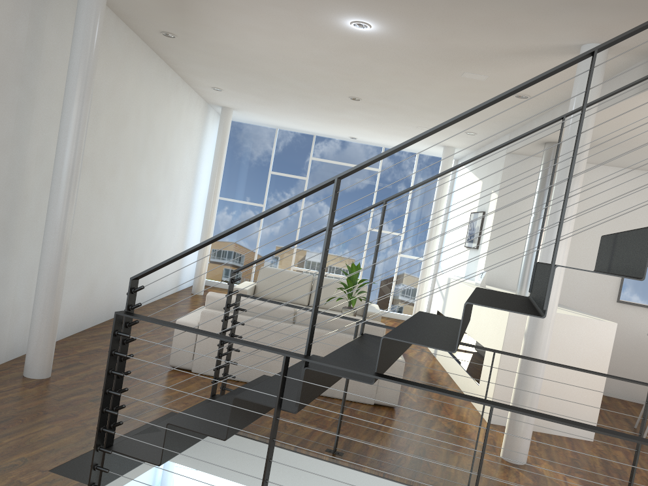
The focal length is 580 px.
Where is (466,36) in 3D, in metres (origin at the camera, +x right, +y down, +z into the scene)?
(0.84, -1.22, 3.46)

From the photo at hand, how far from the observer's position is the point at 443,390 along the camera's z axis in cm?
183

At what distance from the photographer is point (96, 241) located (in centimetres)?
459

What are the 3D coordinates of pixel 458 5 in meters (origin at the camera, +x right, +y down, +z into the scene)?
(0.70, -1.23, 3.05)

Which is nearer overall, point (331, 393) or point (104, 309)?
point (331, 393)

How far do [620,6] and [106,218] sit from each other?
3832 mm

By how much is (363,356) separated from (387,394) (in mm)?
1738

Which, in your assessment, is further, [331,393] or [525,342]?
[331,393]

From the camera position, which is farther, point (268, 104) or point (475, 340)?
point (268, 104)

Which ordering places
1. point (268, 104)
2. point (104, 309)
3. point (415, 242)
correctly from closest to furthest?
point (104, 309)
point (268, 104)
point (415, 242)

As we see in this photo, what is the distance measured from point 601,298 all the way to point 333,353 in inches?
168

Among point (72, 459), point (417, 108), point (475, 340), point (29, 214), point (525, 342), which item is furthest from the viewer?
point (417, 108)

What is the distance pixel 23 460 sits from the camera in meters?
2.35

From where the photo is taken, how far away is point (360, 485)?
9.40 feet

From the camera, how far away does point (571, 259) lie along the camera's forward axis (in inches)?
224

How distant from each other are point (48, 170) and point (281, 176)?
4894mm

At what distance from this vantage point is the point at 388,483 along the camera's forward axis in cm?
282

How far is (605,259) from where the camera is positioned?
237 cm

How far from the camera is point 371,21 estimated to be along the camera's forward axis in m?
3.49

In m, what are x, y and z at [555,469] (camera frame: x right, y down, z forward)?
(1.34, 1.31, 3.31)

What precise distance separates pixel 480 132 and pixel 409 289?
2950 millimetres

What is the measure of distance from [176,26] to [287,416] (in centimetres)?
289

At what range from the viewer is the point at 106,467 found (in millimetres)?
2250
